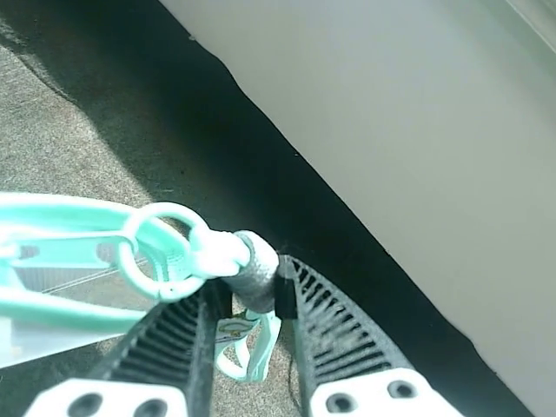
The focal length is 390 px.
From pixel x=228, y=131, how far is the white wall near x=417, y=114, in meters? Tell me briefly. Around 0.184 m.
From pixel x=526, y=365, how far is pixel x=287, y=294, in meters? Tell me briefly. Around 0.410 m.
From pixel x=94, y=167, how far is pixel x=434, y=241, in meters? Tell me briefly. Around 0.322 m.
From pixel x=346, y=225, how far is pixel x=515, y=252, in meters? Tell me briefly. Around 0.158 m.
